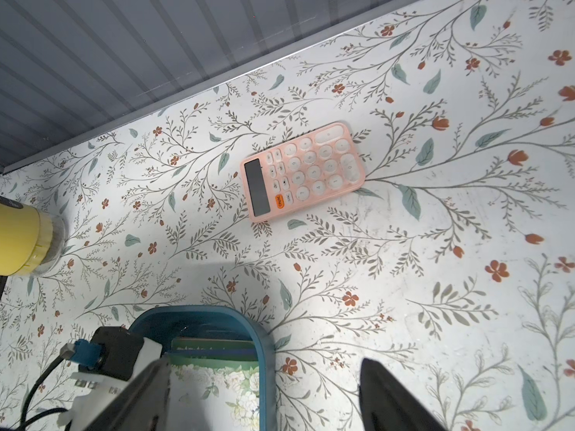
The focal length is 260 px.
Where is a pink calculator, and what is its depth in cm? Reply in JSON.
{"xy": [302, 170], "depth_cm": 31.4}
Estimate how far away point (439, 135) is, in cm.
28.1
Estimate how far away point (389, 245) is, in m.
0.269
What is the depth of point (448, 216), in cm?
25.7
